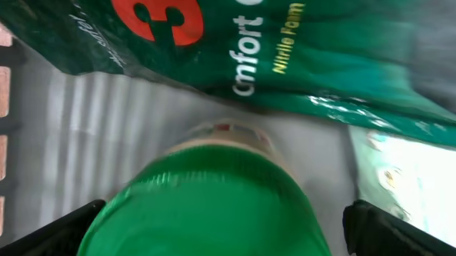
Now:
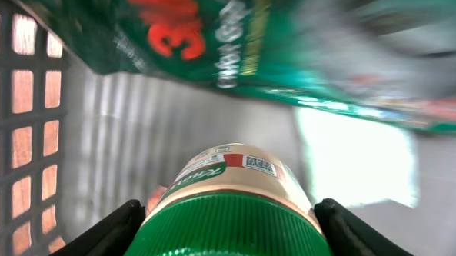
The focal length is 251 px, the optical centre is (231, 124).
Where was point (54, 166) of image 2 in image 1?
[1, 199]
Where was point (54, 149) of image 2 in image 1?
[0, 176]
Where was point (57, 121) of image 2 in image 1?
[5, 139]
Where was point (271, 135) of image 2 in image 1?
[306, 166]
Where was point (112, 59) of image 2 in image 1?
[80, 51]
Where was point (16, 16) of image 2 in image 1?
out of view
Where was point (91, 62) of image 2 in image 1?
[51, 55]
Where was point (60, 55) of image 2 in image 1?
[8, 44]
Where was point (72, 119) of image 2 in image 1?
[30, 134]
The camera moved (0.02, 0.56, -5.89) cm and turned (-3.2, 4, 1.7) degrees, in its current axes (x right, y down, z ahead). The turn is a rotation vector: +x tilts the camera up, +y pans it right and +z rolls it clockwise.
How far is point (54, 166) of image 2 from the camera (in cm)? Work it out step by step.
Same point in image 1: (1, 199)
Lens distortion: small
Without the rotation = (1, 199) rotated by (3.2, -4, -1.7) degrees = (-27, 196)
Shift in x = -27 - 54 = -81 px
Pixels from centre = -27 - 231 = -258 px
Depth = (focal length · move right - pixels from centre · move ahead) / shift = (251 · 0.02 - (-258) · (-5.89)) / (-81) = (5.02 - 1519.62) / (-81) = -1514.6 / (-81) = 18.7 cm
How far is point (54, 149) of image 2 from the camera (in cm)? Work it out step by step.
Same point in image 1: (0, 176)
Lens distortion: small
Without the rotation = (0, 176) rotated by (3.2, -4, -1.7) degrees = (-30, 172)
Shift in x = -30 - 54 = -84 px
Pixels from centre = -30 - 231 = -261 px
Depth = (focal length · move right - pixels from centre · move ahead) / shift = (251 · 0.02 - (-261) · (-5.89)) / (-84) = (5.02 - 1537.29) / (-84) = -1532.27 / (-84) = 18.2 cm
